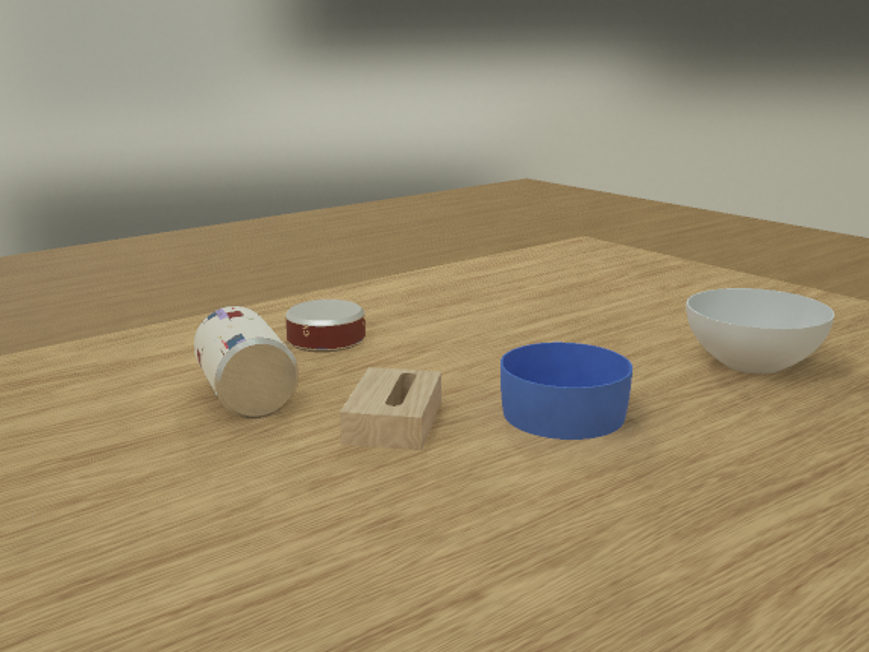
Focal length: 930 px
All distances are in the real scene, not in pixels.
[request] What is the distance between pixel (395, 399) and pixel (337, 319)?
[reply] about 18 cm
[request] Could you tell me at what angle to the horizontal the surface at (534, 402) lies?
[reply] about 87 deg
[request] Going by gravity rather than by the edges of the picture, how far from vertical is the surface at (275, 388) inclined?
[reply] about 0 deg
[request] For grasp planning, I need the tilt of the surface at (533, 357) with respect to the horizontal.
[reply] about 88 deg
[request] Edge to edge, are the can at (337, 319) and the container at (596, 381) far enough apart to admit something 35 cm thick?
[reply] no
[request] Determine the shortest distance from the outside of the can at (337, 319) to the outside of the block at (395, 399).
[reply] about 13 cm
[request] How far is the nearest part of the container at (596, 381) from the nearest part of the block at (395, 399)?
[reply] about 5 cm
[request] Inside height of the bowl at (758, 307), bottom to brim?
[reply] about 5 cm
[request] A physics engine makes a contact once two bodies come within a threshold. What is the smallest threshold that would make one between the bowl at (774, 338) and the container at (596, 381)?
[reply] about 12 cm
